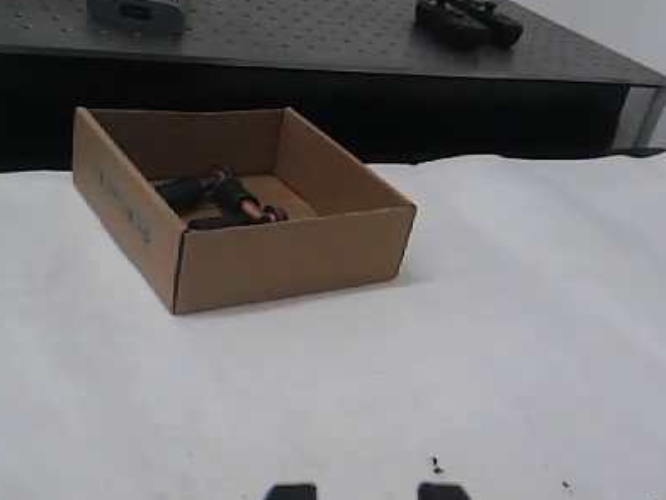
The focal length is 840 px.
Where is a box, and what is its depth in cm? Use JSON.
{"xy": [345, 235], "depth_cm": 45.3}
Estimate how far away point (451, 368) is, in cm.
44.0
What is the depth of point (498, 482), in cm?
37.3
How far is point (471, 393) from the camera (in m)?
0.42
